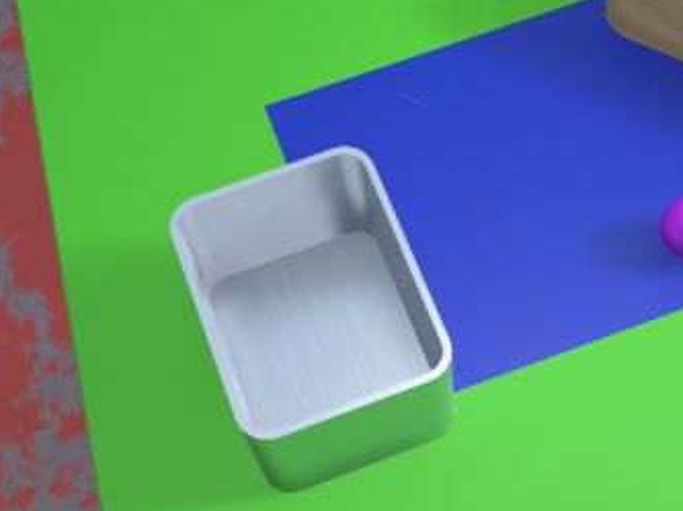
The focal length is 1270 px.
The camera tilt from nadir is 27 degrees.
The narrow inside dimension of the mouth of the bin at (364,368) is 112 millimeters.
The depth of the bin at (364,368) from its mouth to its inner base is 95 millimeters.
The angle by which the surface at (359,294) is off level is 0 degrees.
